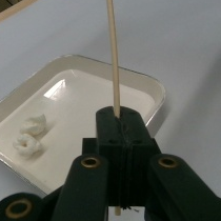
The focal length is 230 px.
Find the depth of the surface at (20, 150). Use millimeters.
Roughly 192 mm.

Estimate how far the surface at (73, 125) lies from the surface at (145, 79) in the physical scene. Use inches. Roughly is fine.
Roughly 3 in.

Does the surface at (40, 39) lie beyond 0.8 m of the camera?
Nope.

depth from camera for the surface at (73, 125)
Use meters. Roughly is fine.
Roughly 0.22 m.

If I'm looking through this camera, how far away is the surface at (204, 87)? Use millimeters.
Roughly 243 mm.

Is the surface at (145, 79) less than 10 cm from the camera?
Nope.

